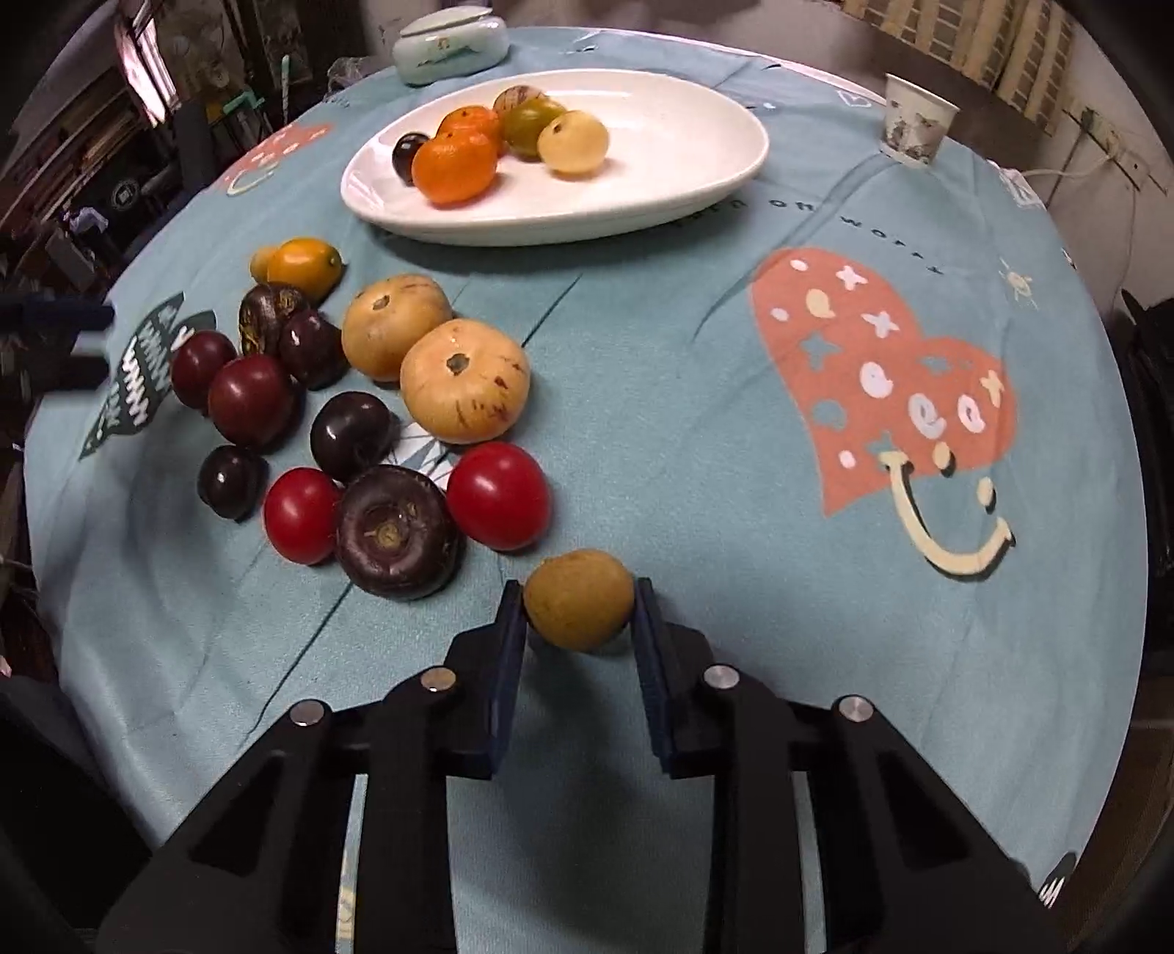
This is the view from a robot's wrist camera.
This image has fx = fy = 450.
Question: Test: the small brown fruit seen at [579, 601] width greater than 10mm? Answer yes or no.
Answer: yes

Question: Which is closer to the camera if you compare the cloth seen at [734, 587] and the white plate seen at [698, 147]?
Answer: the cloth

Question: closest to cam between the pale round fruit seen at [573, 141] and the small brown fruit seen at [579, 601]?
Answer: the small brown fruit

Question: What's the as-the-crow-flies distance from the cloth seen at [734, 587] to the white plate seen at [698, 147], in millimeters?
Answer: 258mm

